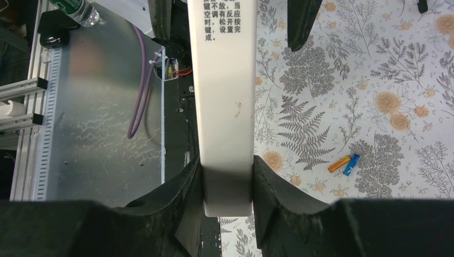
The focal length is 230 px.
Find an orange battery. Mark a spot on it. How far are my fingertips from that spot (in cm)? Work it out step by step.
Where the fingertips would meet: at (227, 159), depth ≈ 14.9 cm
Orange battery: at (344, 160), depth ≈ 41.5 cm
Ahead = object depth − fingertip depth = 41.5 − 14.9 = 26.6 cm
Right of the fingertips ≈ 20.8 cm
Down from the fingertips ≈ 3.5 cm
Total distance = √(ahead² + right² + down²) = √(26.6² + 20.8² + 3.5²) = 33.9 cm
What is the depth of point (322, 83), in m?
0.461
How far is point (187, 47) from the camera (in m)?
0.448
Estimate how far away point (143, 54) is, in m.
0.586
